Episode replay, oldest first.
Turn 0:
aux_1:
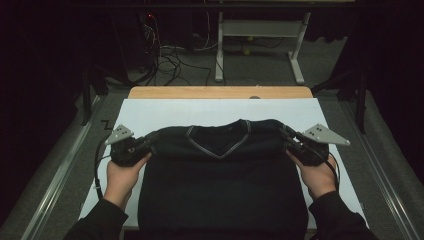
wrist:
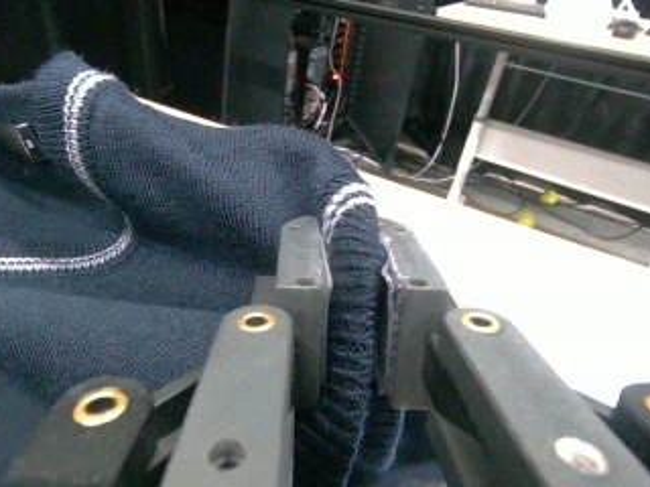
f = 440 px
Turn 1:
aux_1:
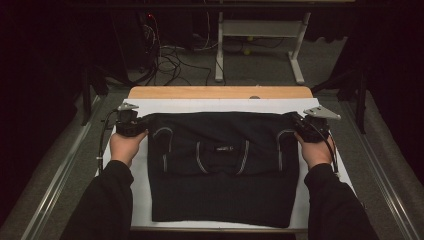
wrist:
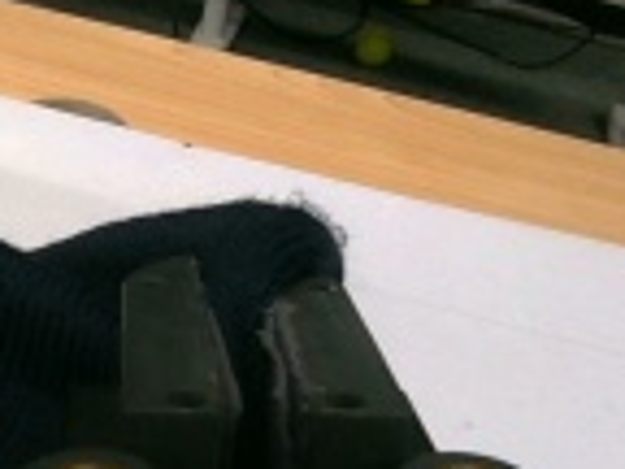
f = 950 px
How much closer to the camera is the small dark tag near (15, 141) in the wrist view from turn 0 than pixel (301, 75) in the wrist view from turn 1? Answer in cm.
23.2 centimetres
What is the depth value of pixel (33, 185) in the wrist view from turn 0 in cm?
19.0 centimetres
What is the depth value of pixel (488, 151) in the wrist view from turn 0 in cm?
159.2 centimetres
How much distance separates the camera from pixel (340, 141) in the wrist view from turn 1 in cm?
37.3 centimetres
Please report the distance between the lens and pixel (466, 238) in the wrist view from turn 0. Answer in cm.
43.3 centimetres
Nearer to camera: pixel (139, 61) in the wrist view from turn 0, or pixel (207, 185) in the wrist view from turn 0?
pixel (207, 185) in the wrist view from turn 0
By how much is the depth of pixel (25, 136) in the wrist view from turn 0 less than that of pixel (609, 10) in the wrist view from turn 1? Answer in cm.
178.2 centimetres
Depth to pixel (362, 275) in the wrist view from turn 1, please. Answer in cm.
29.0 centimetres
